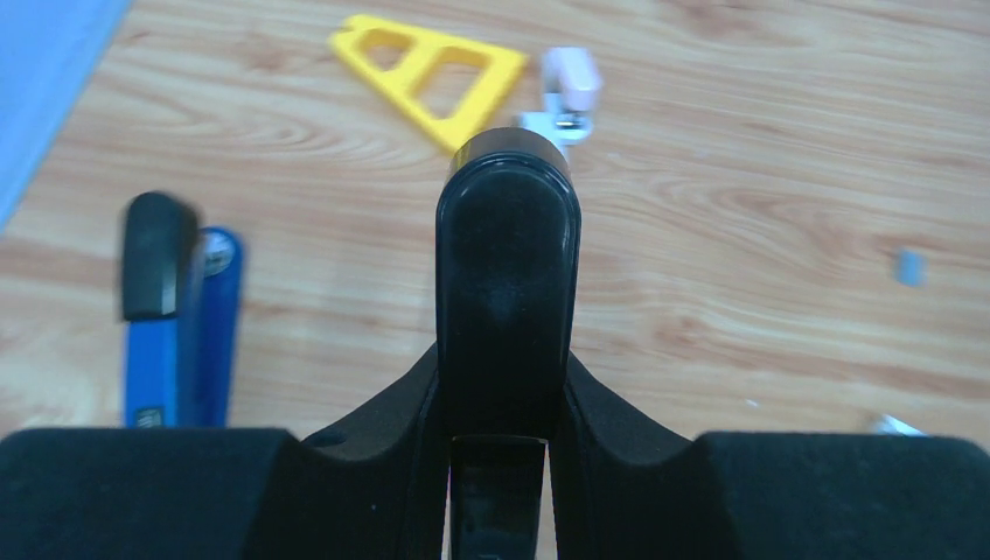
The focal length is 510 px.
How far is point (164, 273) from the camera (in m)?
0.234
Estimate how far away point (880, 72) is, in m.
0.404
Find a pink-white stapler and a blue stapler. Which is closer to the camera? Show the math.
Pink-white stapler: pixel (572, 81), depth ≈ 31.5 cm
Blue stapler: pixel (183, 257), depth ≈ 24.2 cm
Depths: 24.2 < 31.5
Answer: blue stapler
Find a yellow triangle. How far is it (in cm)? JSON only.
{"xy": [434, 49], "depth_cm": 35.2}
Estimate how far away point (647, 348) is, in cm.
30.4
